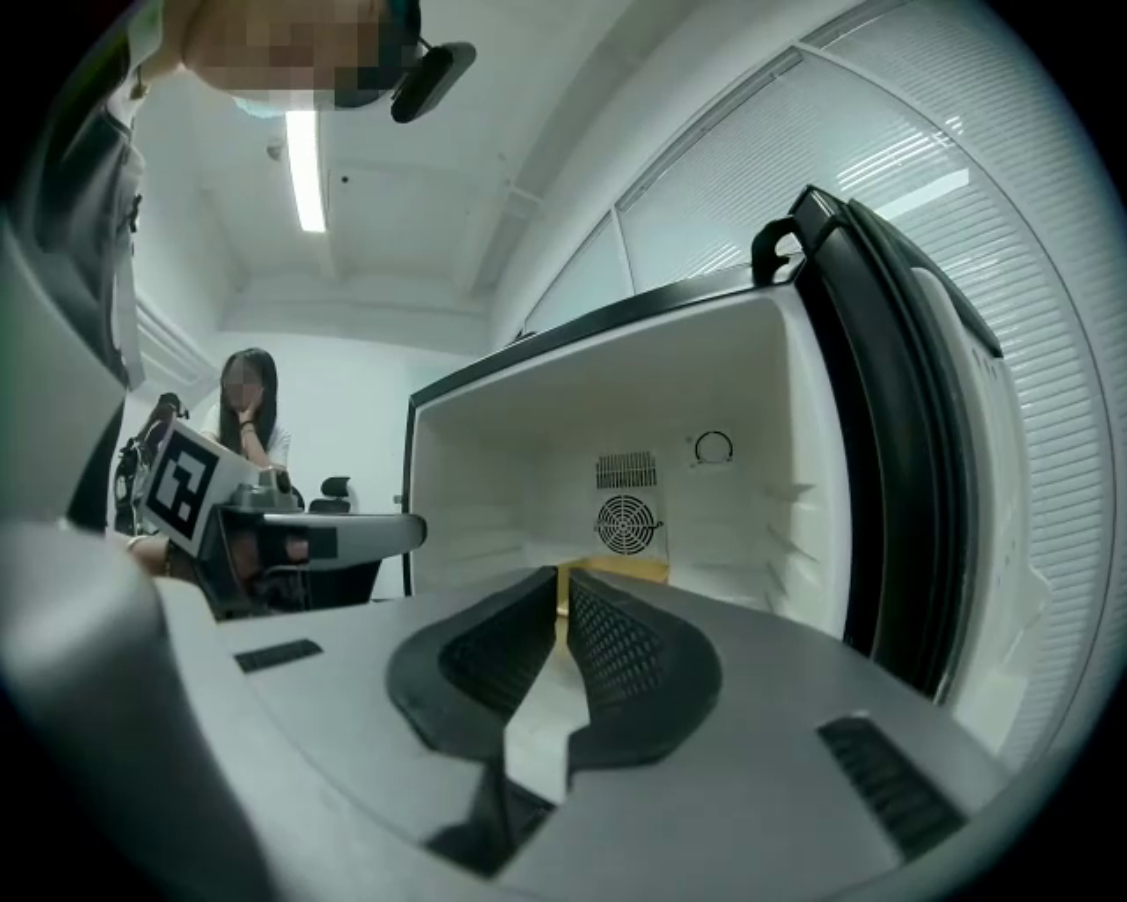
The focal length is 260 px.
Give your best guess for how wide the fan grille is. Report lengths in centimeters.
8.4 cm
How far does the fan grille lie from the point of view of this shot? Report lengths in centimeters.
34.6 cm
